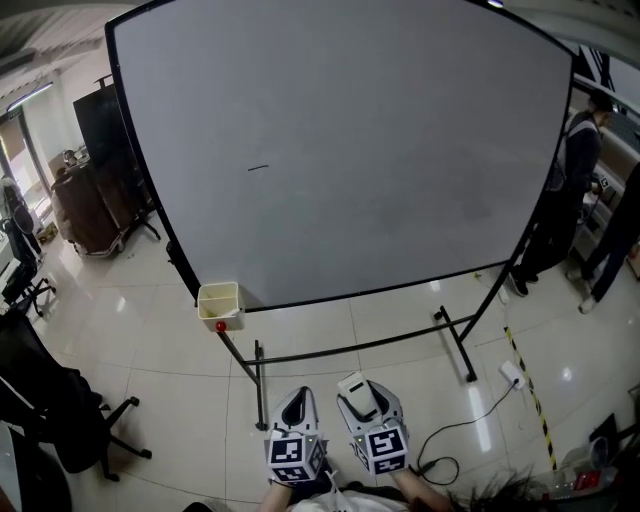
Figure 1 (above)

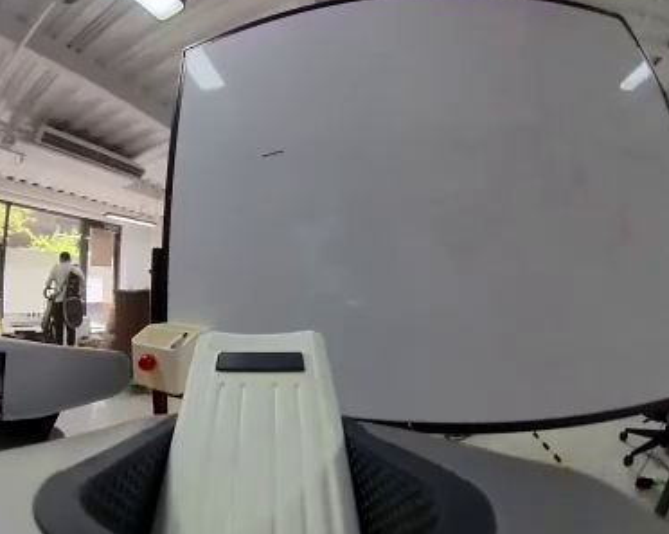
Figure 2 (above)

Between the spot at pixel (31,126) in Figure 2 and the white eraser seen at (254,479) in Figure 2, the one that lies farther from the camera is the spot at pixel (31,126) in Figure 2.
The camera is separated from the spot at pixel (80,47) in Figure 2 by 1.08 metres.
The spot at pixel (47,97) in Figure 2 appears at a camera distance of 1.30 metres.
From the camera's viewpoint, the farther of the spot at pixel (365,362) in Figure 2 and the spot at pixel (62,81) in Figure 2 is the spot at pixel (62,81) in Figure 2.
